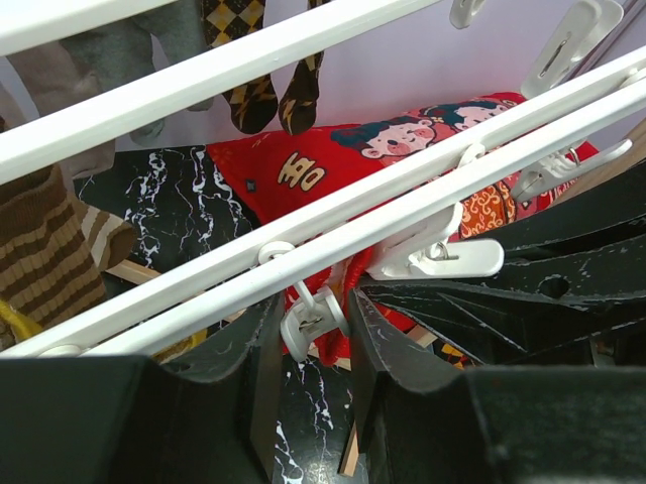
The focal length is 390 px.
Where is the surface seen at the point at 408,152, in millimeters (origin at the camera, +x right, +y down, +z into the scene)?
(123, -137, 577)

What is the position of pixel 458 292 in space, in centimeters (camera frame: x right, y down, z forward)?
(5.3, 1.9, 15.6)

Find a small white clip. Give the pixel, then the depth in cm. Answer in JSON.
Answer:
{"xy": [303, 325], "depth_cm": 13.5}

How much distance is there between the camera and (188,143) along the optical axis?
724mm

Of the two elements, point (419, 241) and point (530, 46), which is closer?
point (419, 241)

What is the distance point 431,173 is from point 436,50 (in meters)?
0.669

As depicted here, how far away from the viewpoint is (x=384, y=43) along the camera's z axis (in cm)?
64.9

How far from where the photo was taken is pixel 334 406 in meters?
0.533

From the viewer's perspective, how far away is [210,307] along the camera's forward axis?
0.109 metres

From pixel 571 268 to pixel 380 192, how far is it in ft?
0.242

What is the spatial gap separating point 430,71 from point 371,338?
0.746 m

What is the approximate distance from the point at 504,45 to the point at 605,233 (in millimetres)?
739

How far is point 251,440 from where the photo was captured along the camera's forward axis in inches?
2.67

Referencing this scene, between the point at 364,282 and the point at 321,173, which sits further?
the point at 321,173

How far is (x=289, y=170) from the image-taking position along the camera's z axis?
22.82 inches

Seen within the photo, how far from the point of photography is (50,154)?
0.488 feet

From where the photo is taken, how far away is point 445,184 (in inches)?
4.74

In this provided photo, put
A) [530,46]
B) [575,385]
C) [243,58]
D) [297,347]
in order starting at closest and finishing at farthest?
[575,385], [297,347], [243,58], [530,46]
